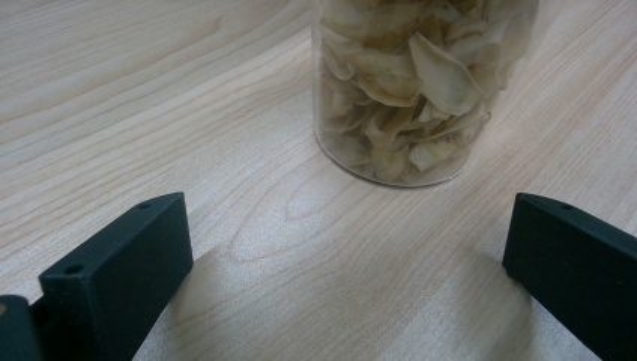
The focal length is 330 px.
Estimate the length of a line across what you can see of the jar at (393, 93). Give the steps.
Real span ~ 6.8 cm
Endpoints: (314, 93), (496, 93)
Span in pixels = 496 - 314 = 182 px
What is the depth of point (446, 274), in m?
0.126
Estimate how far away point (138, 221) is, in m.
0.074
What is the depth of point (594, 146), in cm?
16.3
